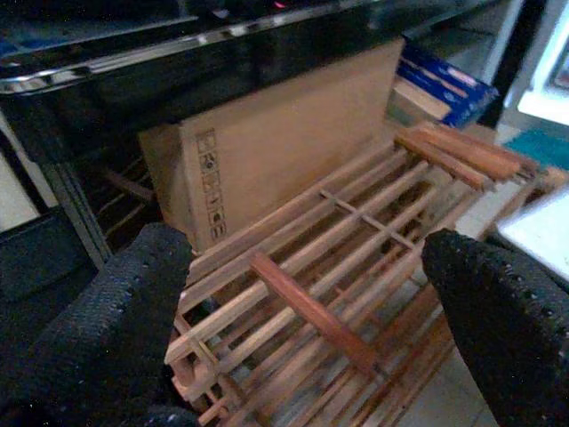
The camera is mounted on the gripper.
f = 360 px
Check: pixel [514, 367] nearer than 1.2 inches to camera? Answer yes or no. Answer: No
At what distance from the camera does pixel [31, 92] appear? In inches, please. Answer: 9.7 inches
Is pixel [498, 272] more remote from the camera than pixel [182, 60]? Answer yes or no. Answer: No
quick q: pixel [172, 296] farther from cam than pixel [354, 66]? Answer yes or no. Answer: No
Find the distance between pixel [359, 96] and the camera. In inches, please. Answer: 24.1 inches
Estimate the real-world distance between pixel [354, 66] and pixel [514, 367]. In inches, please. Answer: 21.6 inches
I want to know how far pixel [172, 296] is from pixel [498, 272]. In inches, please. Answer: 2.8 inches
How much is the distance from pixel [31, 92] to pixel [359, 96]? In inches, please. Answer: 19.2 inches
